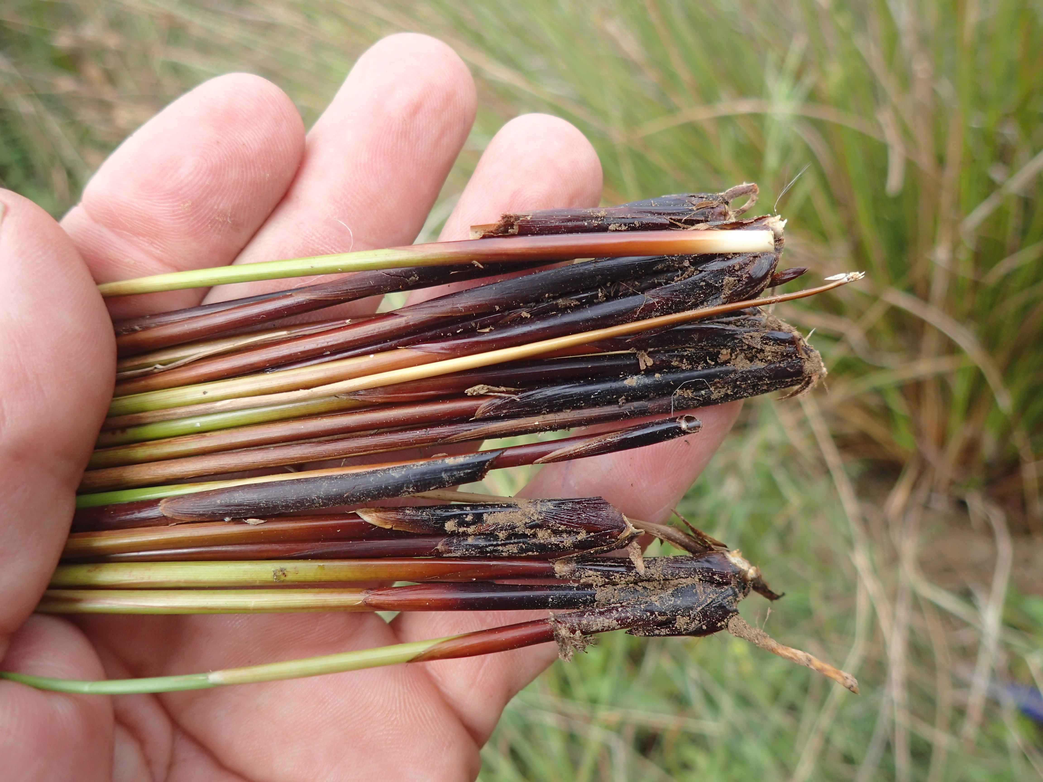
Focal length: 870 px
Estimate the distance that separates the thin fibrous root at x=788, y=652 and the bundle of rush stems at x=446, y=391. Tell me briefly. approx 6.2 cm
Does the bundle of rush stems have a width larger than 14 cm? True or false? False
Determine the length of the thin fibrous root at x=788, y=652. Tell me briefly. 2.1 cm.
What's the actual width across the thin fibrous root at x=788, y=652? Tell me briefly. My estimate is 0.2 cm.
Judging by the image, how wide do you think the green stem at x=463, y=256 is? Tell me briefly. About 0.3 cm.
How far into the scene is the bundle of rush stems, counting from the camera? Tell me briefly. Around 13.1 cm.
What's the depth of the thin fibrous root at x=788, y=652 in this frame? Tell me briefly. Roughly 12.3 cm.
